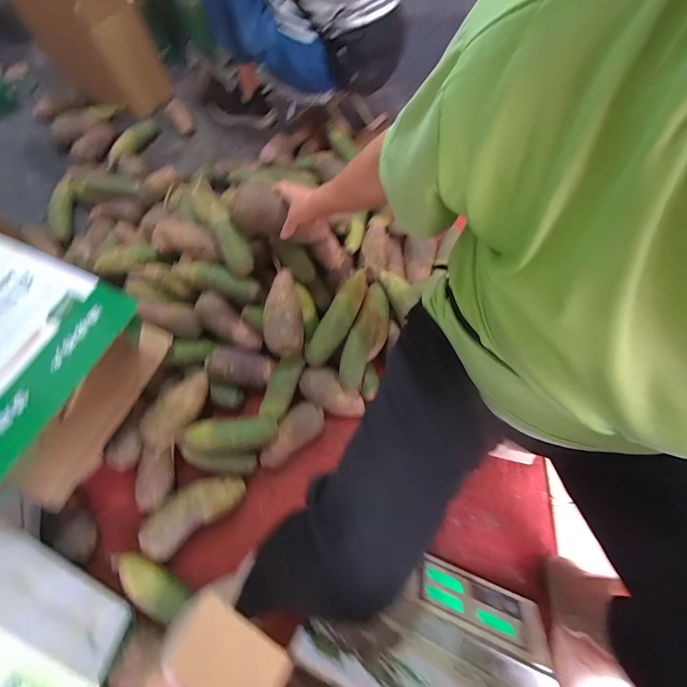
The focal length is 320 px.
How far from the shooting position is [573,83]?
16.1 cm

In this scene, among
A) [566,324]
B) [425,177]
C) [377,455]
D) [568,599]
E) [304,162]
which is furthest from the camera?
[304,162]

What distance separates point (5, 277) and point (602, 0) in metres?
0.827

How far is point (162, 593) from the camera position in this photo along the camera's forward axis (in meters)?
0.558

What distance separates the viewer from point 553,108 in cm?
17.0

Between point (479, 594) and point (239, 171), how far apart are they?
109.5 cm

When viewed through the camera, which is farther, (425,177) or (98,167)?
(98,167)

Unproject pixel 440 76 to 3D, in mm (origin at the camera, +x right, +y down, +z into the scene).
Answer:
(68, -188, 228)

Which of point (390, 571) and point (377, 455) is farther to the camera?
point (377, 455)

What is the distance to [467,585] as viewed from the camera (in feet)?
1.871

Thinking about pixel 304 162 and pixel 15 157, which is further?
pixel 15 157

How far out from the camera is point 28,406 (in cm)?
48.6

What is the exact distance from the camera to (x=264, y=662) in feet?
0.902

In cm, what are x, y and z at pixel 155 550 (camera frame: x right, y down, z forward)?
(-34.0, 37.4, 58.7)

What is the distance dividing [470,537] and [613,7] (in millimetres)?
713

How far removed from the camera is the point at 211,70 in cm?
112.9

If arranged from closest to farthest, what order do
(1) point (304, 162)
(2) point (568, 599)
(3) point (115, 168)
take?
(2) point (568, 599) → (1) point (304, 162) → (3) point (115, 168)

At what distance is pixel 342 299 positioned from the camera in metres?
0.636

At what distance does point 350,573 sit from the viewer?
0.921 feet

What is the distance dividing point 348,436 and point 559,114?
0.632 m

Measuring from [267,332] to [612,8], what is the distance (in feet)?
1.883

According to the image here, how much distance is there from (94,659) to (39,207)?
5.043 ft

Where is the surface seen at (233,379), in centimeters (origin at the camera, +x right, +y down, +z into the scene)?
(-23.6, 7.7, 69.9)
